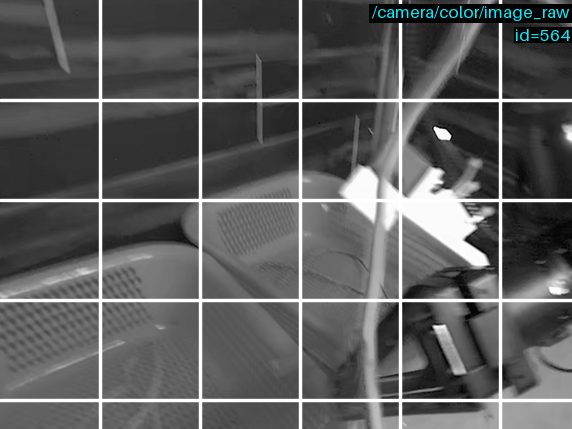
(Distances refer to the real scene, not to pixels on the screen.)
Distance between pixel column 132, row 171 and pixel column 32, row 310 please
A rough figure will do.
They're about 17 cm apart.

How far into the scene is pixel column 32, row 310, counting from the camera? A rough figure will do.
Somewhere near 51 cm.

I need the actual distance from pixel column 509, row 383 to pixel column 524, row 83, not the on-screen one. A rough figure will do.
approx 57 cm

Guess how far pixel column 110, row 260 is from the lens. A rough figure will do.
Maybe 55 cm.

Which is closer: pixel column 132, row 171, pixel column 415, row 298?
pixel column 415, row 298

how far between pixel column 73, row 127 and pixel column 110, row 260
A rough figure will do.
Straight line: 13 cm.

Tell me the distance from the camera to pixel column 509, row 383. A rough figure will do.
Somewhere near 20 cm.

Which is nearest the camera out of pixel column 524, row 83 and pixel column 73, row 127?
Pixel column 73, row 127 is in front.

